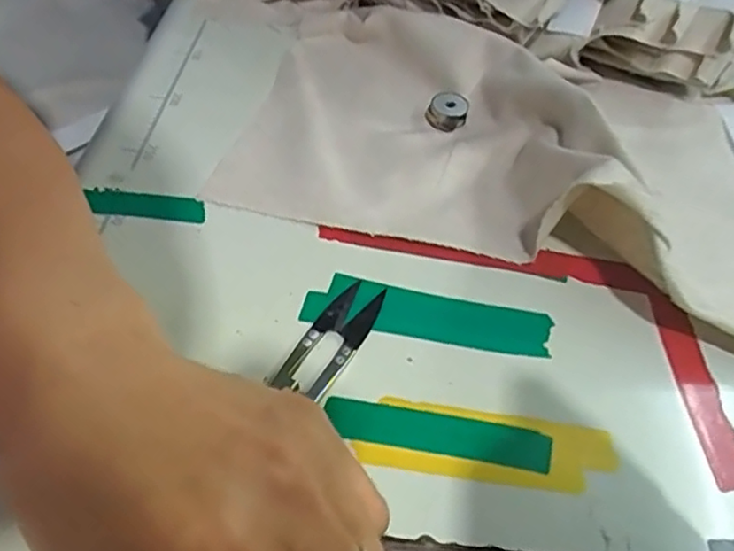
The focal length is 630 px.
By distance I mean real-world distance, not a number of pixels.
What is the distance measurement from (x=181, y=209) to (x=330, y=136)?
0.095 meters

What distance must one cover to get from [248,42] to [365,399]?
0.278 m

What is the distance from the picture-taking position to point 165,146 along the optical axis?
0.348 metres

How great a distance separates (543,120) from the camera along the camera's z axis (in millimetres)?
343

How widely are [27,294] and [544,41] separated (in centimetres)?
33.8

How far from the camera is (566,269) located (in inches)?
12.23

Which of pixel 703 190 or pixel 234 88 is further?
pixel 234 88

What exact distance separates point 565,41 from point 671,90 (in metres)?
0.081

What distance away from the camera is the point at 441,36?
0.394 m

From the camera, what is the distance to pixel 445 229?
31.3 cm

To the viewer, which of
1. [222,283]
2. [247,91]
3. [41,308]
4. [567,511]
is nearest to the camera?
[41,308]

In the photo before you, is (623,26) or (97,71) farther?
(97,71)

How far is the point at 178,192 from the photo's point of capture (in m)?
0.326

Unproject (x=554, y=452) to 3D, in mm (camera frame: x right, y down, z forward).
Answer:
(73, 69, 247)

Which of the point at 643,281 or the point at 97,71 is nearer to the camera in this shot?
the point at 643,281

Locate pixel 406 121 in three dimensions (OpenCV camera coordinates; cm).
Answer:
(2.3, -9.0, 37.3)

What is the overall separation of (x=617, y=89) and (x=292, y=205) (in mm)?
238

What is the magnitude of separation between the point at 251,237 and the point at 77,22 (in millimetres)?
553

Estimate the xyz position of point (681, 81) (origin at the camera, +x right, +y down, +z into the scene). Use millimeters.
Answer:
(197, -121, 400)

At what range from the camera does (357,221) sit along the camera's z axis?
0.313 meters

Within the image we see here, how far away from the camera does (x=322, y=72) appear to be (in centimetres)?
40.3

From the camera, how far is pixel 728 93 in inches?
16.36

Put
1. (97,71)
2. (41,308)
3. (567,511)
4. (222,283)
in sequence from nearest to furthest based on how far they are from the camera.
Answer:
(41,308) → (567,511) → (222,283) → (97,71)
